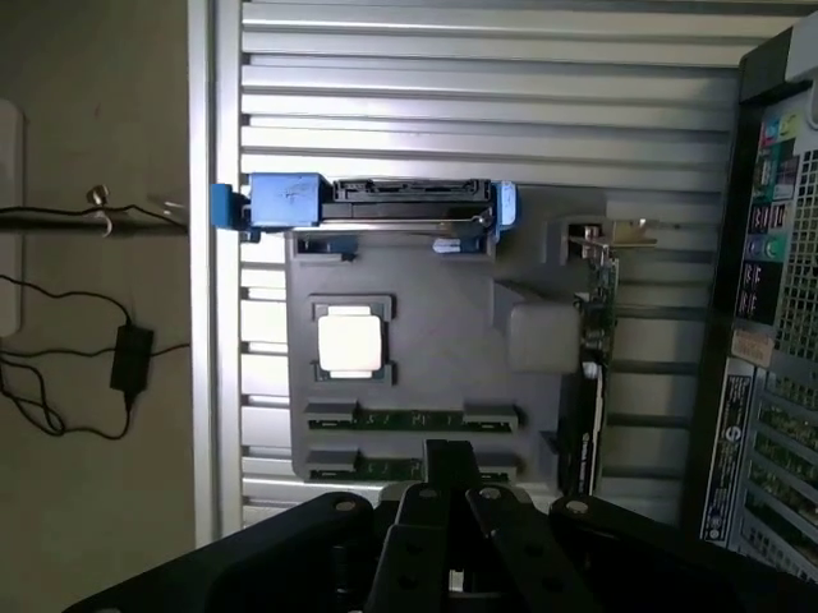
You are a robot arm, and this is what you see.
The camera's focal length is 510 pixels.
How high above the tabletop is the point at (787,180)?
~5.3 cm
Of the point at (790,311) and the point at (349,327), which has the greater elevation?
The point at (790,311)
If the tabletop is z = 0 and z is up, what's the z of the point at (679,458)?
~0.0 cm
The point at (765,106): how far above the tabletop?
~2.6 cm
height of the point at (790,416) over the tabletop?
~6.1 cm
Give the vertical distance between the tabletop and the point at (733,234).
~2.1 cm
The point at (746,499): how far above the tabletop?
~3.1 cm
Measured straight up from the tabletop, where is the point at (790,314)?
~6.9 cm
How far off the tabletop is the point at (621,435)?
~0.0 cm
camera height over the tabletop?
~35.3 cm
